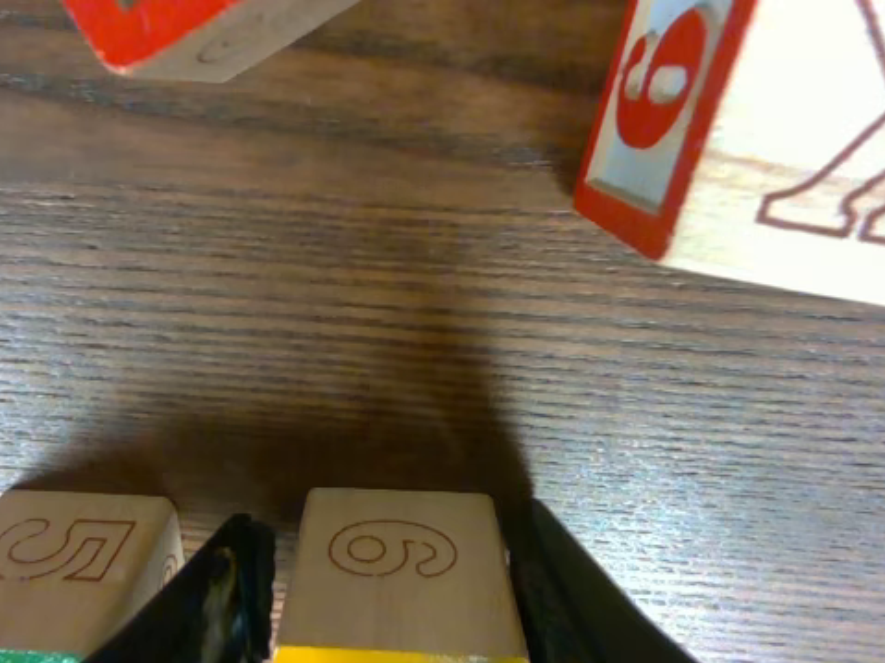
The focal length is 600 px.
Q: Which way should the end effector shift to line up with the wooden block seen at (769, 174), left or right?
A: right
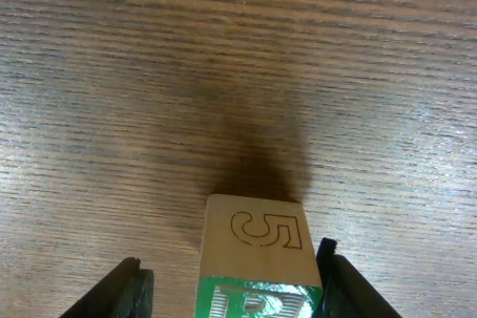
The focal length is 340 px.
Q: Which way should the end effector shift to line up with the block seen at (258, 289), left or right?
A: right
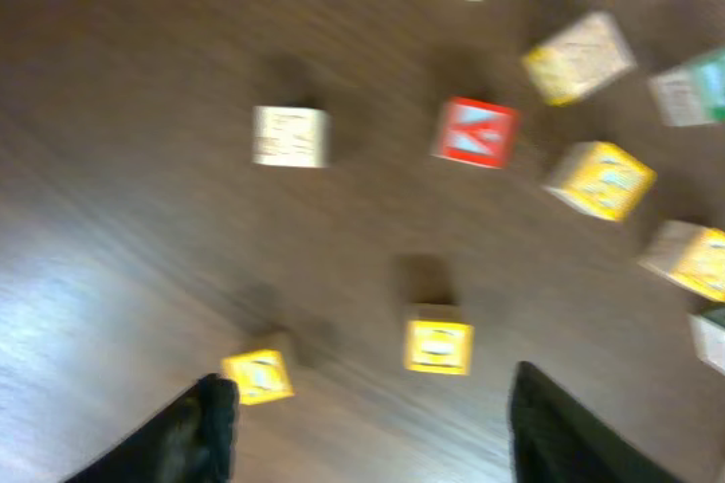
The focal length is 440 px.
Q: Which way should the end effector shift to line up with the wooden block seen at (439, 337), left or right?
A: right
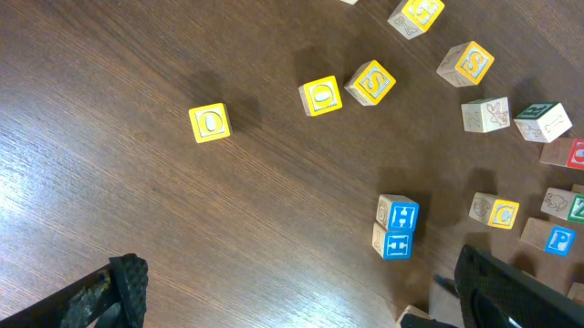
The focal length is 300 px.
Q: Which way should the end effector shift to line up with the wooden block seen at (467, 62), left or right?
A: right
